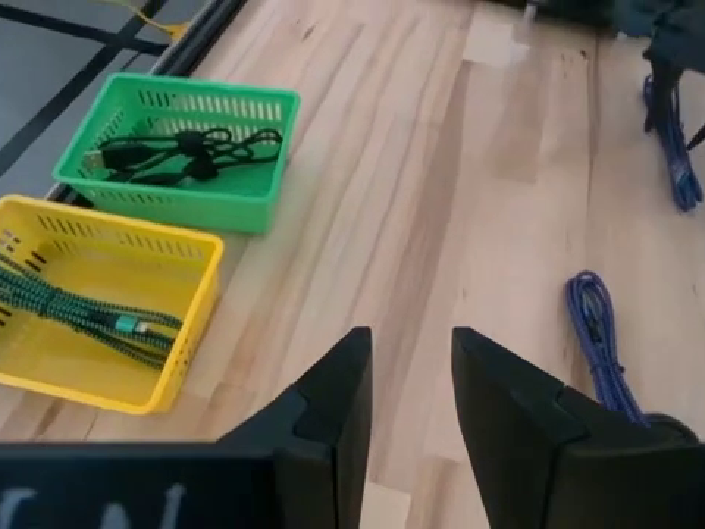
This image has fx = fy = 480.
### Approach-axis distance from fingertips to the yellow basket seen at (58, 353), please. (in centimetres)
~16.8 cm

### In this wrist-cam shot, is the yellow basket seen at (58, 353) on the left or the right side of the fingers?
left

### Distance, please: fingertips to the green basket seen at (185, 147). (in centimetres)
~32.5 cm

